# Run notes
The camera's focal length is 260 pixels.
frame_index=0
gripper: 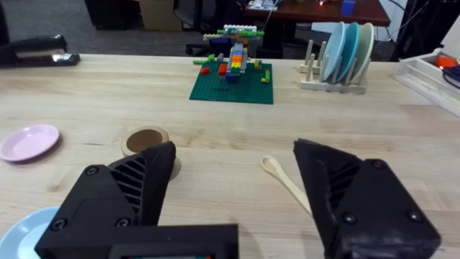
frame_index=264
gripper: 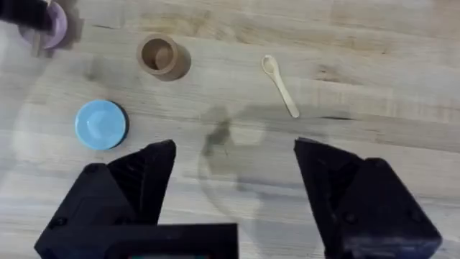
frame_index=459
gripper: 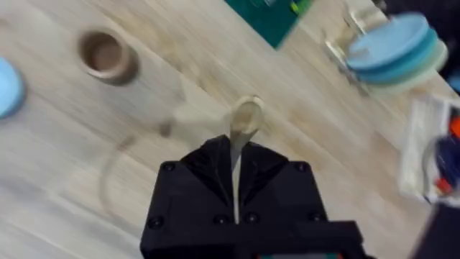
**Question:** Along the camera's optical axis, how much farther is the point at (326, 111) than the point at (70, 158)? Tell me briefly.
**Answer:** The gap is 114 millimetres.

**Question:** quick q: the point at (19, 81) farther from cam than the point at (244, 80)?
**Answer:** no

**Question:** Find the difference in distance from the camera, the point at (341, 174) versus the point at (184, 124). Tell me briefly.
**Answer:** The point at (341, 174) is 85 millimetres farther back.

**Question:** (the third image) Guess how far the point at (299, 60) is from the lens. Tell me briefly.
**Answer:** Approximately 436 millimetres.

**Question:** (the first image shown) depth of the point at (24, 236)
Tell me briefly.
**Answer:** 289 millimetres.

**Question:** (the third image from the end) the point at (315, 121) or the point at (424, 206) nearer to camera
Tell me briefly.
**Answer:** The closer one is the point at (424, 206).

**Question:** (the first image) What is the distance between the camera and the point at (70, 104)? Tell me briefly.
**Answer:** Looks like 488 millimetres.

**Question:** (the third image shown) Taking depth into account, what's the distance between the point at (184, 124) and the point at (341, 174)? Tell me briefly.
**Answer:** Approximately 290 millimetres.

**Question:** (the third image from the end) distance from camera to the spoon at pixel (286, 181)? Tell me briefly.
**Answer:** Depth: 350 millimetres.

